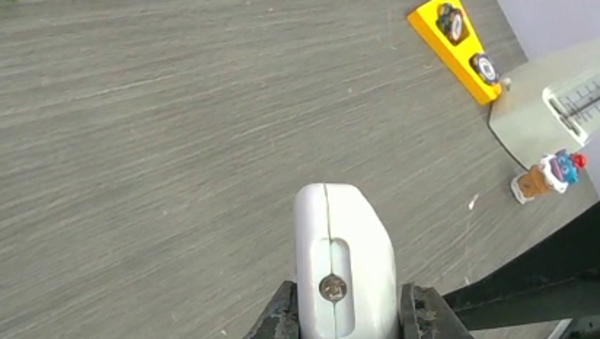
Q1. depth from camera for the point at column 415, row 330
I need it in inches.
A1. 4.2

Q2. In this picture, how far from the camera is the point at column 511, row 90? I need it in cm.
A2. 67.8

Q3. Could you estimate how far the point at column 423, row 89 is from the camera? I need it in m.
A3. 0.616

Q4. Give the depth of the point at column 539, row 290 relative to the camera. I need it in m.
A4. 0.172

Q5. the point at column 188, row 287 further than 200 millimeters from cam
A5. yes

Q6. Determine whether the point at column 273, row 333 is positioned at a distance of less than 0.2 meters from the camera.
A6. yes

